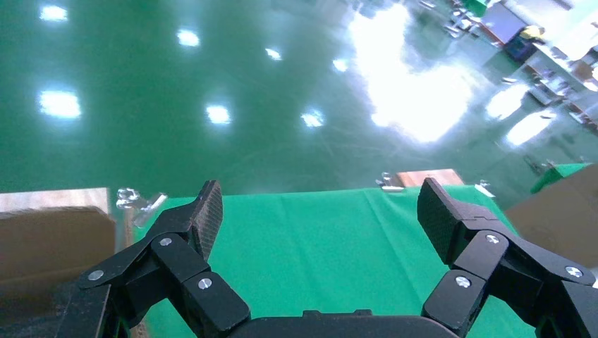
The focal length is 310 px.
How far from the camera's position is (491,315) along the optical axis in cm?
75.1

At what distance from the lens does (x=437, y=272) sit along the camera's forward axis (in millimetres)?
758

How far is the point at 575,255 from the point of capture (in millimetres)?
1731
